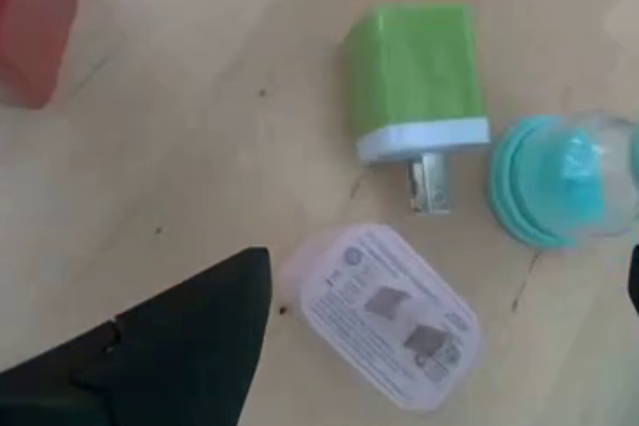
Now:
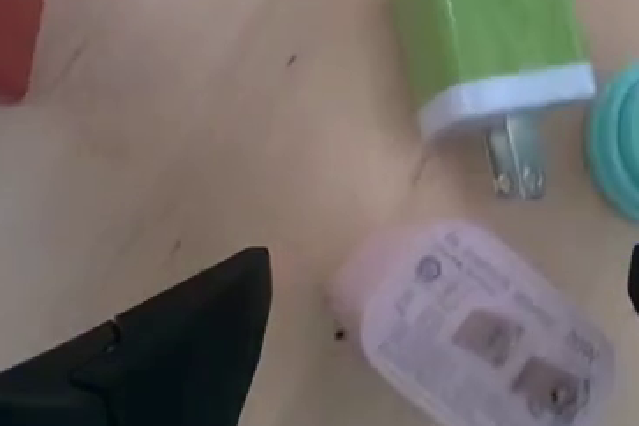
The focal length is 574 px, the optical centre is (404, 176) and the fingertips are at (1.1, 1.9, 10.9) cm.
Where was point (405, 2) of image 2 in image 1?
[354, 59]
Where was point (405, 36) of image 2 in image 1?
[352, 83]
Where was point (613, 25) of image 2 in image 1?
[514, 86]
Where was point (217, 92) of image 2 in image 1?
[201, 114]
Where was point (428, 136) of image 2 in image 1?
[363, 161]
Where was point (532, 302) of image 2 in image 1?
[423, 286]
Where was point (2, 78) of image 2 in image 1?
[35, 89]
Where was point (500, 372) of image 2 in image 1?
[397, 332]
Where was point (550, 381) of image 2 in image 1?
[431, 341]
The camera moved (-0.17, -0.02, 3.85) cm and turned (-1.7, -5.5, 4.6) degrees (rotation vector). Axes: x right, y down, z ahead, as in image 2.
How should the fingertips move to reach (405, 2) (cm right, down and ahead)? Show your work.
Same point in image 1: (354, 59)
Lens distortion: small
With the camera's turn undone = (354, 59) rotated by (1.7, 5.5, -4.6) degrees = (399, 44)
Parallax in y = 44 − 2 = 42 px
Pixels from centre = 44 − 176 = -132 px
Depth = (focal length × move down − pixels from centre × move ahead) / parallax = (574 × (-0.02) − (-132) × 3.85) / 42 = (-11.48 − (-508.2)) / 42 = 496.72 / 42 = 11.8 cm
Right of the camera = (x − centre x) × depth / focal length = (405 − 404) × 11.8 / 574 = 0.0 cm
Down from the camera = (y − centre y) × depth / focal length = (2 − 176) × 11.8 / 574 = -3.6 cm
From the fingertips = (right, down, depth) − fingertips = (0.0, -3.6, 11.8) − (1.1, 1.9, 10.9) = (-1.1, -5.5, 0.9) cm
Between the fingers? no
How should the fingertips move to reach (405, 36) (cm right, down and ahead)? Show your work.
Same point in image 1: (352, 83)
Lens distortion: small
With the camera's turn undone = (352, 83) rotated by (1.7, 5.5, -4.6) degrees = (399, 68)
Parallax in y = 68 − 36 = 32 px
Pixels from centre = 68 − 176 = -108 px
Depth = (focal length × move down − pixels from centre × move ahead) / parallax = (574 × (-0.02) − (-108) × 3.85) / 32 = (-11.48 − (-415.8)) / 32 = 404.32 / 32 = 12.6 cm
Right of the camera = (x − centre x) × depth / focal length = (405 − 404) × 12.6 / 574 = 0.0 cm
Down from the camera = (y − centre y) × depth / focal length = (36 − 176) × 12.6 / 574 = -3.1 cm
From the fingertips = (right, down, depth) − fingertips = (0.0, -3.1, 12.6) − (1.1, 1.9, 10.9) = (-1.1, -5.0, 1.7) cm
Between the fingers? no
